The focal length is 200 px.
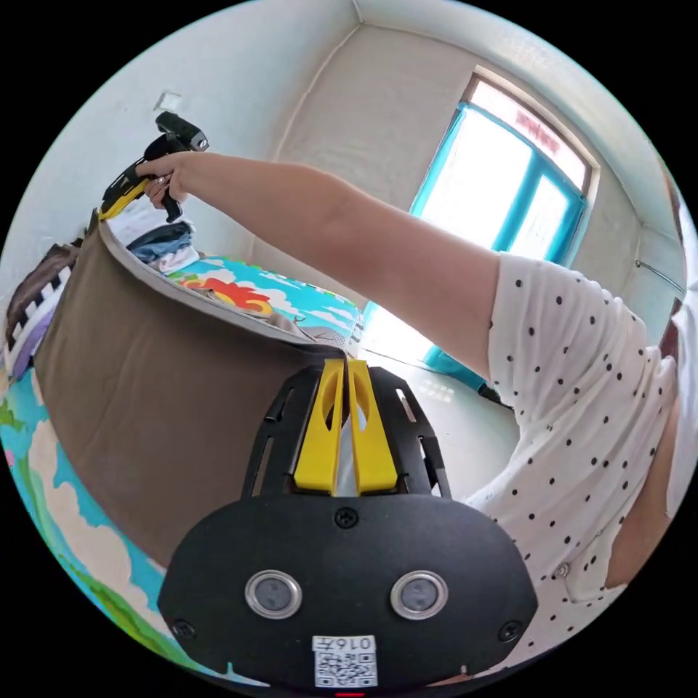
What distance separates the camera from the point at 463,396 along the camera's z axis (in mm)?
2142

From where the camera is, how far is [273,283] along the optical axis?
744 mm

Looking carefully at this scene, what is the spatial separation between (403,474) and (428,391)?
210.0cm

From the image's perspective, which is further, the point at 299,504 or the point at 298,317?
the point at 298,317

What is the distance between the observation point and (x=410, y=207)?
141.9 cm

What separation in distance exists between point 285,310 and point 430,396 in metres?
1.728

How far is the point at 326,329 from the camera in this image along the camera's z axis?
0.621 metres

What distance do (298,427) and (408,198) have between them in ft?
6.342

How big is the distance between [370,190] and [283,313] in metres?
1.499

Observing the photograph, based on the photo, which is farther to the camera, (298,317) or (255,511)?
(298,317)

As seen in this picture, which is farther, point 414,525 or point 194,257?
point 194,257

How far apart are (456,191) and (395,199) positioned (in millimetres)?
673

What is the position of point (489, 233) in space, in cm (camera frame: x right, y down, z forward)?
(142.1, -124.6, 157.2)

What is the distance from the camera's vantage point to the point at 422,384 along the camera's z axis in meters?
2.046

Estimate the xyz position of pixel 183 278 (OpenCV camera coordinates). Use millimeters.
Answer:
(-645, -300, 596)

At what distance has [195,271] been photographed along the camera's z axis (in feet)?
2.144

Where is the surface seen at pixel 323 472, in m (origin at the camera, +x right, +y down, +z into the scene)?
(-0.009, 0.040, 0.063)

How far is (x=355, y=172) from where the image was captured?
4.231ft

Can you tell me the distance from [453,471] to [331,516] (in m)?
1.702

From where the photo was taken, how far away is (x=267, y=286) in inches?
28.29

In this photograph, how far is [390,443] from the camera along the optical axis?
0.237 ft
